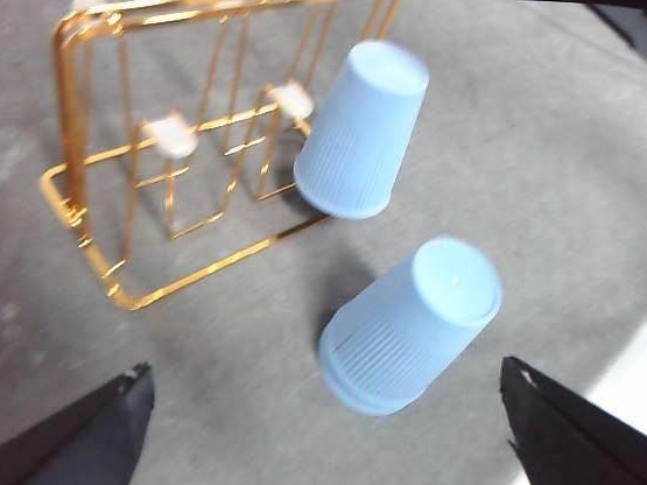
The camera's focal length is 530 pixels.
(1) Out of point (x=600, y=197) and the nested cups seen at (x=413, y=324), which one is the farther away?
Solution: Point (x=600, y=197).
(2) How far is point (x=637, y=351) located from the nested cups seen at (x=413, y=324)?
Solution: 32.6 centimeters.
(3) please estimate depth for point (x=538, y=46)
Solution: 77.2 centimeters.
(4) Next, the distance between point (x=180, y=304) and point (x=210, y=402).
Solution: 7.5 centimeters.
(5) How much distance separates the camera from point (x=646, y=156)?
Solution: 70.5 centimeters.
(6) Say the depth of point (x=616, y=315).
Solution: 52.5 centimeters.
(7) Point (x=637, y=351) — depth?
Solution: 50.6 centimeters.
